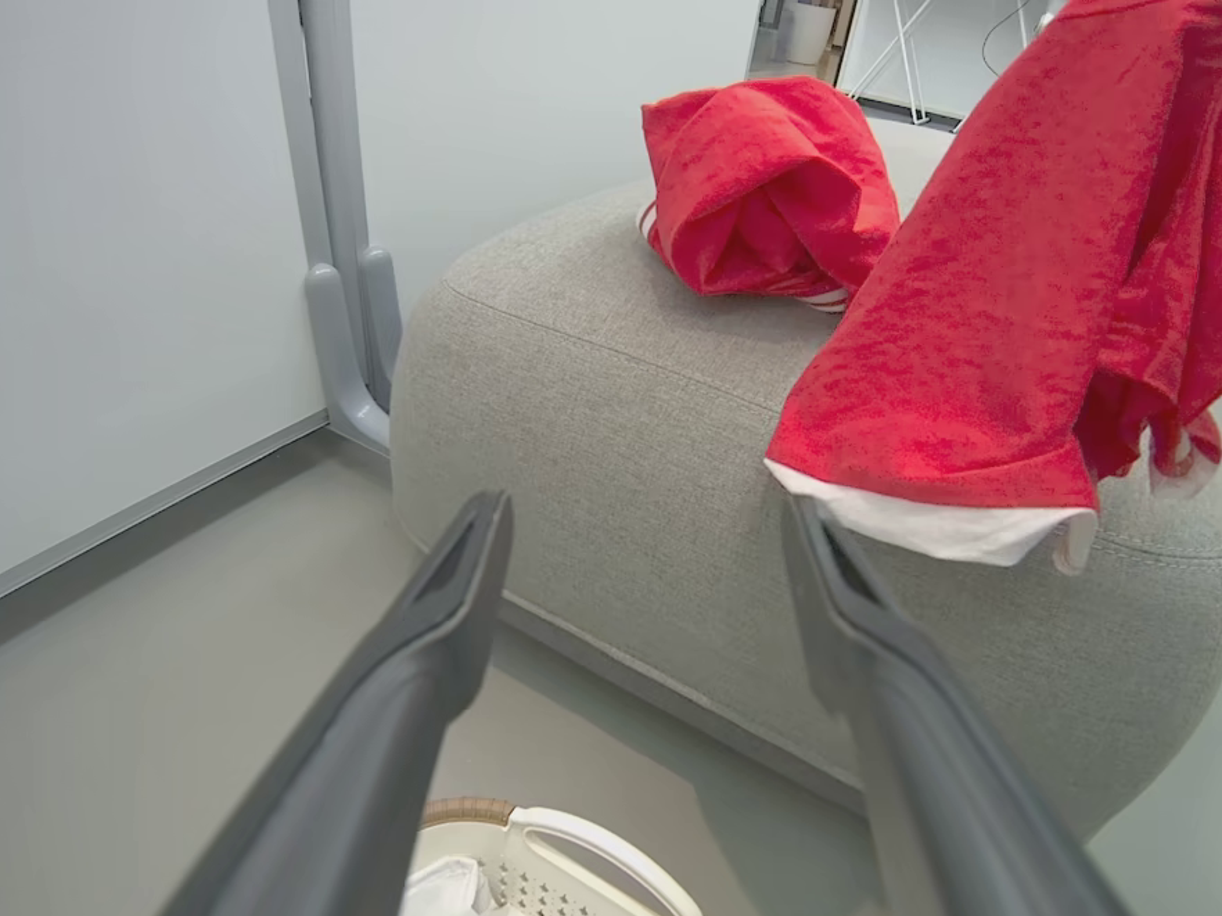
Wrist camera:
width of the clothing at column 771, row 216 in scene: 126 mm
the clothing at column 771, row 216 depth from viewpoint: 359 mm
